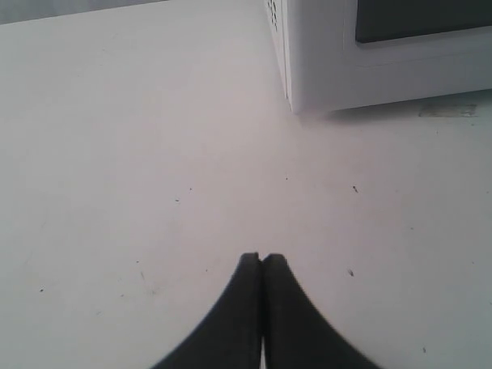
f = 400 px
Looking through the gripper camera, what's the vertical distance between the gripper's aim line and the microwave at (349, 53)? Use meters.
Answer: 0.052 meters up
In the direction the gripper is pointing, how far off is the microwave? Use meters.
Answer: 0.239 meters
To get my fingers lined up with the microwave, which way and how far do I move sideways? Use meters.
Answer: 0.073 meters right
